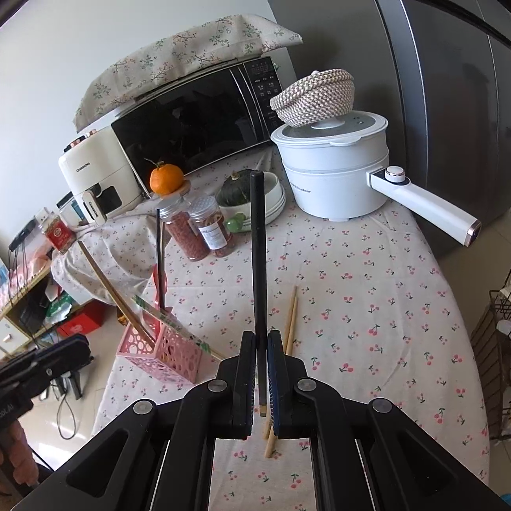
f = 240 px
**Question:** From the image, estimate how long the jar seen at (205,212) really is. Report lengths in mm. A rough figure will do. Say it as you would aloud.
**Answer:** One hundred thirty-five millimetres

**Question:** will need to grip the jar seen at (205,212), how wide is it
Report lengths in mm. A rough figure will do. Say it as you would aloud.
**Answer:** Fifty-one millimetres

